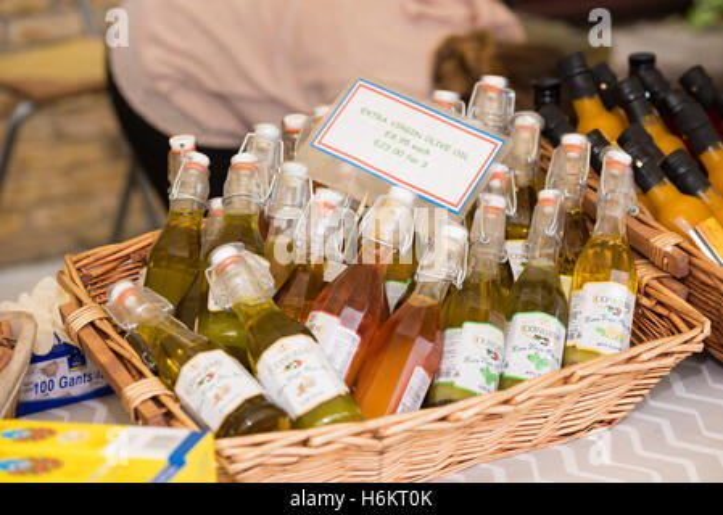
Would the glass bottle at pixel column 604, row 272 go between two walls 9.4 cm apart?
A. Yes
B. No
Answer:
A. Yes
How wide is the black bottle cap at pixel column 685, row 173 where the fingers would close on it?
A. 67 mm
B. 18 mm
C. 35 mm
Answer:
C. 35 mm
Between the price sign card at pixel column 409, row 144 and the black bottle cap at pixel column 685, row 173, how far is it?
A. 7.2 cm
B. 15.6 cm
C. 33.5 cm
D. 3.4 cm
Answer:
C. 33.5 cm
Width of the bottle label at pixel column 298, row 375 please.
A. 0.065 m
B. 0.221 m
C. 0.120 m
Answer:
A. 0.065 m
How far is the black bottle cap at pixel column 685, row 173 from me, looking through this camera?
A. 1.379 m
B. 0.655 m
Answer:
A. 1.379 m
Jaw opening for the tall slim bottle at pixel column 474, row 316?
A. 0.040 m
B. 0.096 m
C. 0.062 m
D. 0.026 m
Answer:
C. 0.062 m
